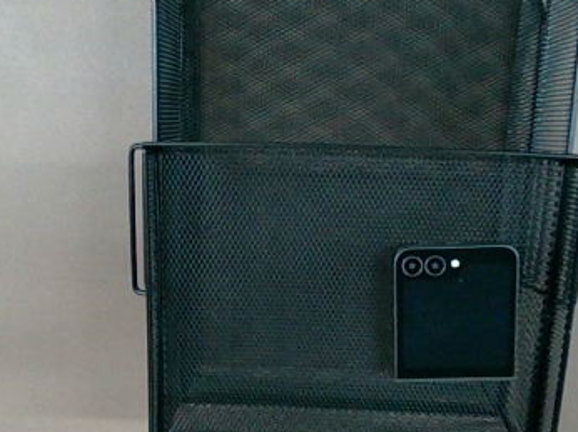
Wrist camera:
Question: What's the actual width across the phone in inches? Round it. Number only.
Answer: 3

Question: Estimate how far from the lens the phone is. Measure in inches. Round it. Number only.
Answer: 15

